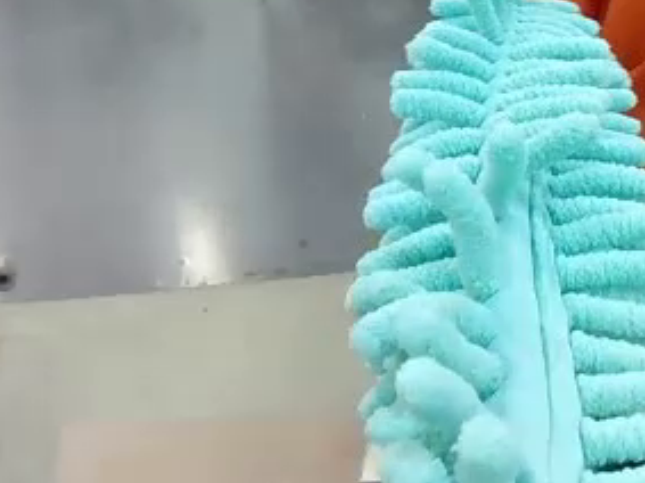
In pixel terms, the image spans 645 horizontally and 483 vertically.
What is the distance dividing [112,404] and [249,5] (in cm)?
224.2

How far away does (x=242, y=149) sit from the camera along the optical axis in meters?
2.603

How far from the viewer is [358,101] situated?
279.0 cm

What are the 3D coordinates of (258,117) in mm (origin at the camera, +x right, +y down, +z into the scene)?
(-221, -412, 2745)

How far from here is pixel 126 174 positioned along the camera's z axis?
2550mm

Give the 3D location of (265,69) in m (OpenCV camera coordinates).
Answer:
(-0.223, -0.632, 3.015)

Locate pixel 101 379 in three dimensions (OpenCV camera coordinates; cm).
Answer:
(-51.3, 31.7, 183.8)

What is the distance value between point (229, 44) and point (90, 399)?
5.989ft

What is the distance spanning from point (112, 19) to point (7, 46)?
0.493 m

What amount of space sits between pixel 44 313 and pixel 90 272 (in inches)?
7.94

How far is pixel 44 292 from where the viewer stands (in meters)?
2.130

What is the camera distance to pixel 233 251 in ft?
7.251

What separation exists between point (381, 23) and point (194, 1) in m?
0.930

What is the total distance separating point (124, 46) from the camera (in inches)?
130.09

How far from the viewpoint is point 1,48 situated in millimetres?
3411

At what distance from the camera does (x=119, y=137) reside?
2726 millimetres

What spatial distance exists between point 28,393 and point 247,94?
1.433 m

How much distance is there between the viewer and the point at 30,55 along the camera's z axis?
331.4 cm
